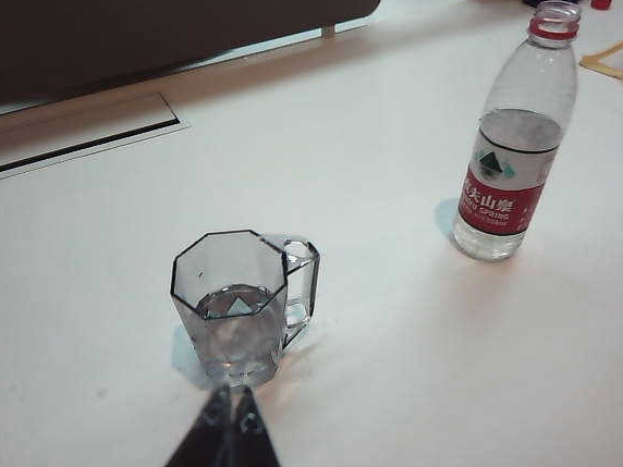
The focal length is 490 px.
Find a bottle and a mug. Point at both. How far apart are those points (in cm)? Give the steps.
Bottle: at (527, 112), depth ≈ 36.9 cm
Mug: at (242, 284), depth ≈ 39.2 cm
Gap across the image ≈ 25.1 cm
Depth gap = 39.2 - 36.9 = 2.3 cm
Total distance = sqrt(gap across the image^2 + depth gap^2) = sqrt(25.1^2 + 2.3^2) = 25.2 cm
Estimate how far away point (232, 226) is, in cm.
51.3
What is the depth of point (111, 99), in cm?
71.7
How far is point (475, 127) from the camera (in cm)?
63.8
